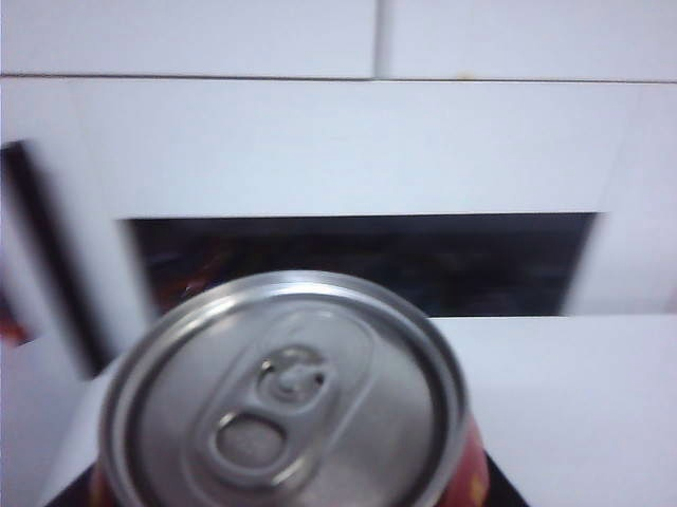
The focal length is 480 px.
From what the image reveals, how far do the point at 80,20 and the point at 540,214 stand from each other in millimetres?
226

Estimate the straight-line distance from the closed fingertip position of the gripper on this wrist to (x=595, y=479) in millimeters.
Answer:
140

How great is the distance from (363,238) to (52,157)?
15.1cm

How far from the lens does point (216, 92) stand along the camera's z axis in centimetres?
20.6

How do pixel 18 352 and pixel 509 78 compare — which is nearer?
pixel 509 78

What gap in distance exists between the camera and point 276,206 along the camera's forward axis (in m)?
0.240

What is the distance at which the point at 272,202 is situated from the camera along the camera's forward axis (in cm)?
23.9

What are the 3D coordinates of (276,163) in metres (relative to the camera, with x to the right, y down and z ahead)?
(-0.032, -0.042, 0.227)

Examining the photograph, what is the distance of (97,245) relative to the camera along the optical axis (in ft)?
0.816

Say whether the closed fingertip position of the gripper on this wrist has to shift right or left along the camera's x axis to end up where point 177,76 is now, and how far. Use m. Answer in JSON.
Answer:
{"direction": "left", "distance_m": 0.061}

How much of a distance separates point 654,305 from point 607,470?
0.490 ft

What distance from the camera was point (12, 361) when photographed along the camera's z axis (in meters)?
0.291

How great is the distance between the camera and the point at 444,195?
0.241 m

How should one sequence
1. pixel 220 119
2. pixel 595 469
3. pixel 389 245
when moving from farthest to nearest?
pixel 389 245, pixel 220 119, pixel 595 469

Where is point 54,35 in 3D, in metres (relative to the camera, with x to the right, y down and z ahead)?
(-0.115, -0.086, 0.190)

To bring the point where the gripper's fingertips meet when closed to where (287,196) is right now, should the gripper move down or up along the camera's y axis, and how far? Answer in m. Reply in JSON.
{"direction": "up", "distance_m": 0.064}

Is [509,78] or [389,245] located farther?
[389,245]

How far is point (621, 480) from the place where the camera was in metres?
0.179

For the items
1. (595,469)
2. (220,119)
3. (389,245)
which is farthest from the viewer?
(389,245)

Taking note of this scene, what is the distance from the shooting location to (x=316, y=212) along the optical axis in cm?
24.3

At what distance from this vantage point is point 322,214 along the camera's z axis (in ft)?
0.801

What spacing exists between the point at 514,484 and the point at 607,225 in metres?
0.150

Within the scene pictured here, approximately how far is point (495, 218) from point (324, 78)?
0.114m

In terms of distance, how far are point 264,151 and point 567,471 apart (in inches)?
7.15

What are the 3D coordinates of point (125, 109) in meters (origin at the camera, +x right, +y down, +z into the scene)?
(-0.095, -0.062, 0.209)

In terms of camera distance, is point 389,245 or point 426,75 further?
point 389,245

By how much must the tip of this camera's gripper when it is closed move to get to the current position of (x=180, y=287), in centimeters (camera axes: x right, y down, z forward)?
(-8.3, -1.7, 17.3)
